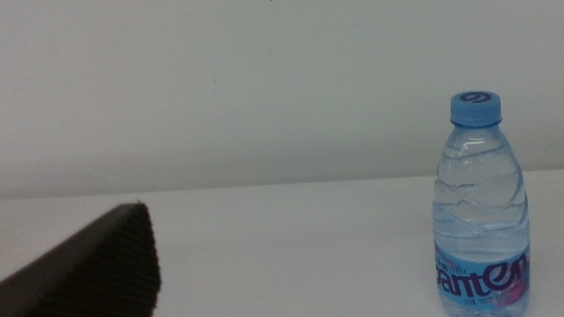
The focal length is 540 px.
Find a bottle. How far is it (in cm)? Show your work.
Position in the image: (480, 199)
Opposite edges: (434, 203), (527, 203)
Apparent size = 527 - 434 = 93 px
Physical size ≈ 5.9 cm
Distance = focal length · physical size / apparent size = 540 · 5.9 / 93 = 34.3 cm
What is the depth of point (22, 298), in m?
0.08
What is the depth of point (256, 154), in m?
0.66
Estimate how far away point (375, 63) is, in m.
0.62
